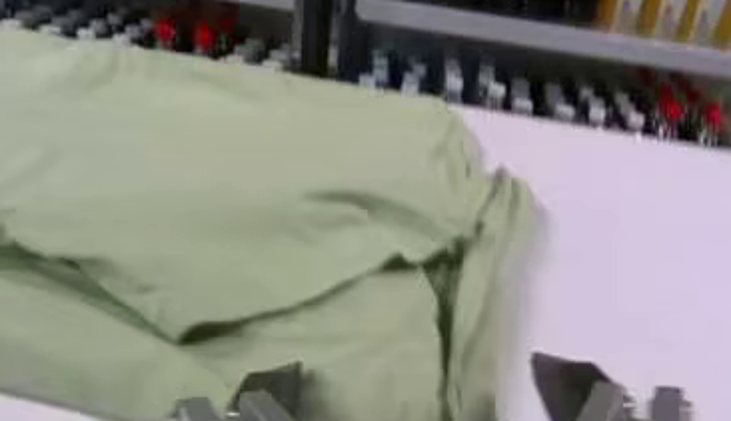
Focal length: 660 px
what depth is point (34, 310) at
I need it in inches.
approx. 10.1 in
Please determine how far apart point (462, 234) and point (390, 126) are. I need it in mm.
approx. 154 mm
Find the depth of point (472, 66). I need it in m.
approx. 1.372 m
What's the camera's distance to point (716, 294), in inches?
approx. 12.7 in
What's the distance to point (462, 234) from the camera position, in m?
approx. 0.323 m
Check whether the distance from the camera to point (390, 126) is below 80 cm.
yes
